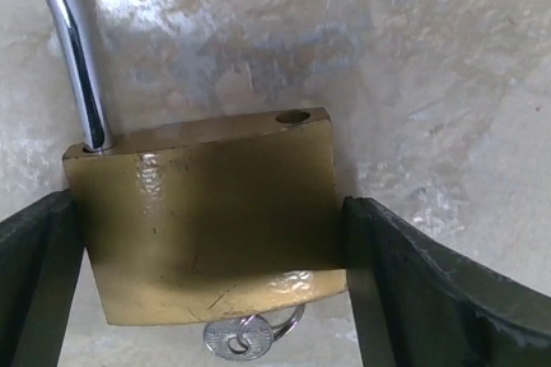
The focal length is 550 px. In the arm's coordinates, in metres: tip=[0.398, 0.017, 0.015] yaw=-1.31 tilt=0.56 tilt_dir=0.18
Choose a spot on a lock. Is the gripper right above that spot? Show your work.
Lock: pixel (205, 198)
Where the gripper would land: (214, 205)
Gap right in the image ≈ -0.002 m
Gap up in the image ≈ 0.010 m
Image right, in the arm's axes = (cos(yaw), sin(yaw)) = (cos(-1.31), sin(-1.31)) = (0.258, -0.966)
Image up, in the arm's axes = (-sin(yaw), cos(yaw)) = (0.966, 0.258)
Move = gap right · image right + gap up · image up = -0.002 · (0.258, -0.966) + 0.010 · (0.966, 0.258) = (0.009, 0.005) m
New position = tip + move = (0.398, 0.017) + (0.009, 0.005) = (0.407, 0.022) m
Distance to move = √(0.009² + 0.005²) = 0.010 m
Lined up (within 0.02 m)? 0.010 < 0.02, so yes
